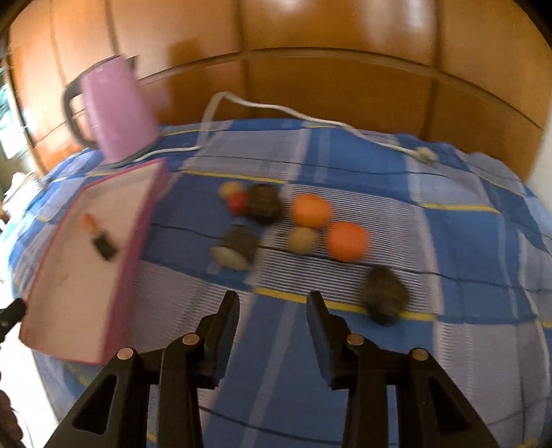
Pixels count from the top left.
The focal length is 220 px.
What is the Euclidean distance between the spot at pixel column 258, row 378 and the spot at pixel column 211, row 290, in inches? 3.5 in
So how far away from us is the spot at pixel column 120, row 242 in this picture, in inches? 8.9 in
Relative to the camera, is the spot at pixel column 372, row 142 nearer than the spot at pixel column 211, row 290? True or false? false
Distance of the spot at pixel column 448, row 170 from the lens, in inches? 11.9 in
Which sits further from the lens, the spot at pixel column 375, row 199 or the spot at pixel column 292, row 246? the spot at pixel column 375, row 199
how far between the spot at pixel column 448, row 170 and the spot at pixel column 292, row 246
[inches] 12.9 in
